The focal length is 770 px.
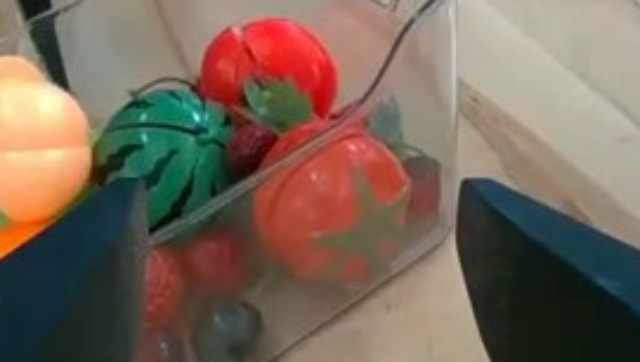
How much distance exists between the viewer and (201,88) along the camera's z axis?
344 mm

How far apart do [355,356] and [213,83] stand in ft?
0.43

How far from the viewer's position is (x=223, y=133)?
0.29m

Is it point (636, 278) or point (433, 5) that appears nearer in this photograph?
point (636, 278)

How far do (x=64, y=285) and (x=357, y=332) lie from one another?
21.1cm

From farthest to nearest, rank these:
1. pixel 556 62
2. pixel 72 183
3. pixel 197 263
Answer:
pixel 556 62 > pixel 72 183 > pixel 197 263

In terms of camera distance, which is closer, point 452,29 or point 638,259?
point 638,259

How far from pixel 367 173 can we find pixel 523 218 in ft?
0.51

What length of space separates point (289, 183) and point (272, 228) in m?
0.02

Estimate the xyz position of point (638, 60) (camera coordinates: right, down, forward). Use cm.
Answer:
(14.2, -5.4, 35.2)

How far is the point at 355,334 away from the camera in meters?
0.28

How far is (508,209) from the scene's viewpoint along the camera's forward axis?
96mm

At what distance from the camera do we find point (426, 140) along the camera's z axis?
0.857 ft

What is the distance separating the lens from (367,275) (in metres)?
0.28

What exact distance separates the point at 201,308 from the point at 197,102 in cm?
9.5

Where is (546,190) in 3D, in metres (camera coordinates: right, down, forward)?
(0.086, 0.003, 0.307)

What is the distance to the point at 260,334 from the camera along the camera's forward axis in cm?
26.2

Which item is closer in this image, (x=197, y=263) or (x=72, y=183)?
(x=197, y=263)

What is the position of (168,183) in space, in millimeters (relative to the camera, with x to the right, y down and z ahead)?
(-56, 1, 282)

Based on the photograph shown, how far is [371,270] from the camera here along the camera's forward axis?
0.28 m

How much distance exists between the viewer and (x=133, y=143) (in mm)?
293

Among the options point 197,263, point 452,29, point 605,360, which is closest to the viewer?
point 605,360

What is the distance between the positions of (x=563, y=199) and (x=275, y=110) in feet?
0.37
